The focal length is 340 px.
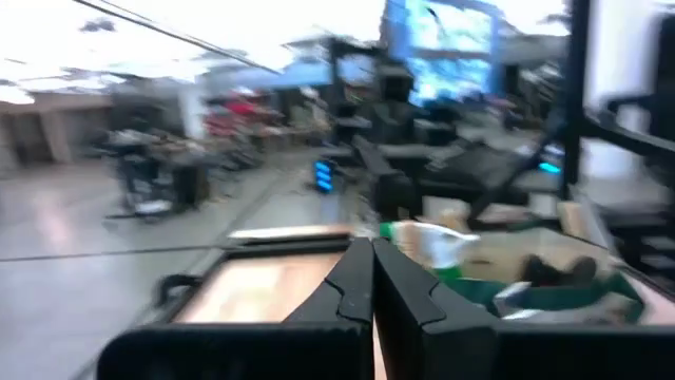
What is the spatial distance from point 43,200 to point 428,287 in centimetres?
685.9

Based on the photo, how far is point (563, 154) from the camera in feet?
2.186

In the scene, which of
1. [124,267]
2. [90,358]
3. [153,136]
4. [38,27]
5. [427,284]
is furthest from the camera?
[38,27]

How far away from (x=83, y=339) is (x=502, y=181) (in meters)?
2.411

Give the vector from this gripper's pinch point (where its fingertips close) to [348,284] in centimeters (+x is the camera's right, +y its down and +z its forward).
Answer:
(-0.8, 0.1, -3.6)

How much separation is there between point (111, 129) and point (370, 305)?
465.7 cm

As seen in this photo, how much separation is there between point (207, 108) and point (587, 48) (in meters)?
5.259

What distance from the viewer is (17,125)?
5.135 metres

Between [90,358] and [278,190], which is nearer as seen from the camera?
[90,358]

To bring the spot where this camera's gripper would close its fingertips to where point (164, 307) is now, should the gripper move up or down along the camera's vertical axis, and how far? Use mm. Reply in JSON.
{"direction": "down", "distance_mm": 166}

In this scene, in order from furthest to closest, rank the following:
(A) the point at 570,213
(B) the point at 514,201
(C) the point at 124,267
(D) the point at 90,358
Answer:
1. (C) the point at 124,267
2. (D) the point at 90,358
3. (B) the point at 514,201
4. (A) the point at 570,213

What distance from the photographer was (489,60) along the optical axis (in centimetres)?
132.8

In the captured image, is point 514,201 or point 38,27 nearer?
point 514,201

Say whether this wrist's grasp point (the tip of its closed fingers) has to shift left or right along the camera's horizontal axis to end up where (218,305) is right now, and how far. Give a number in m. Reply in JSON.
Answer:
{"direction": "left", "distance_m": 0.214}

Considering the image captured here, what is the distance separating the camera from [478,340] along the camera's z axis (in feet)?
0.133

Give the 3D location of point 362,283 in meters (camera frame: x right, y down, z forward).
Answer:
(0.005, 0.020, 0.074)

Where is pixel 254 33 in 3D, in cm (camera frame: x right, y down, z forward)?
(-120.3, -224.3, 476.4)

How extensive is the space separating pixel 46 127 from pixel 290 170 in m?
3.788

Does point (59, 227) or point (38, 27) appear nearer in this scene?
point (59, 227)

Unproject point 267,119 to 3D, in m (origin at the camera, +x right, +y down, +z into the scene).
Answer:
(-1.143, -1.147, 5.338)

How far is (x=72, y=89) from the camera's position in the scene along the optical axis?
16.271 ft

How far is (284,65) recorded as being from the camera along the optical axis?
495.6 centimetres

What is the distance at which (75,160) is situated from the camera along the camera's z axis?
5.389 m

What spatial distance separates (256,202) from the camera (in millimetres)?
4516

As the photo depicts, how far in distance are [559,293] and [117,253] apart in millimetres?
3758

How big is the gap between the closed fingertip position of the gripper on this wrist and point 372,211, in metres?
0.597

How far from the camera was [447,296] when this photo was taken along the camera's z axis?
0.224ft
